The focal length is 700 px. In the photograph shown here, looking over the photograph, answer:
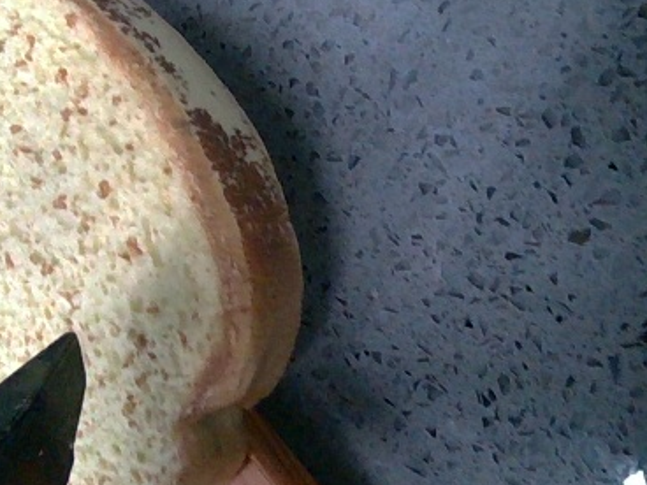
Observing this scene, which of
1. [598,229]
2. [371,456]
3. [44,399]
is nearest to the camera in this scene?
[44,399]

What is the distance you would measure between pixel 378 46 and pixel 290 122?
2.3 cm

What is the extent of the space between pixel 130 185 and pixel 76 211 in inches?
0.59

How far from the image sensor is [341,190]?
0.130 meters

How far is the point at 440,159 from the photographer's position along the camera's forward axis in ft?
0.390

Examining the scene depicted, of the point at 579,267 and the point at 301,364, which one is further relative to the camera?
the point at 301,364

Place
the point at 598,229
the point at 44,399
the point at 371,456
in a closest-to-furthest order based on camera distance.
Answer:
1. the point at 44,399
2. the point at 598,229
3. the point at 371,456

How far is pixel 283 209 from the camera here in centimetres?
11.2

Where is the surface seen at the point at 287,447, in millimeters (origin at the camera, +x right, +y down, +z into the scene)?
(-7, 38, 133)

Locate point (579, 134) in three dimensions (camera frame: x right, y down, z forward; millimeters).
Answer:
(39, -17, 107)

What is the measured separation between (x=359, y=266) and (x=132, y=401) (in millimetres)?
46

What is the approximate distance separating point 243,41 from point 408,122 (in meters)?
0.041

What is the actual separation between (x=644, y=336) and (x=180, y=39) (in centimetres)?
8.6

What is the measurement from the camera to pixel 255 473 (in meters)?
0.143

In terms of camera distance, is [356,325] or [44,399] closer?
[44,399]

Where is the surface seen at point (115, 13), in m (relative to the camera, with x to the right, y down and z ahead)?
(-0.033, -0.037, 0.108)

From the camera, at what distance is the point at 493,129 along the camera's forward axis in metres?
0.113

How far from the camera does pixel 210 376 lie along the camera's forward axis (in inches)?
4.15

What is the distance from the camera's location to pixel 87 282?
119mm

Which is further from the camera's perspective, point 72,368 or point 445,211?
point 445,211

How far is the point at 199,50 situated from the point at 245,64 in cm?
1.3

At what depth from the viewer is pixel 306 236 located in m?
0.136

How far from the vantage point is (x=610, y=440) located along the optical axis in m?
0.109
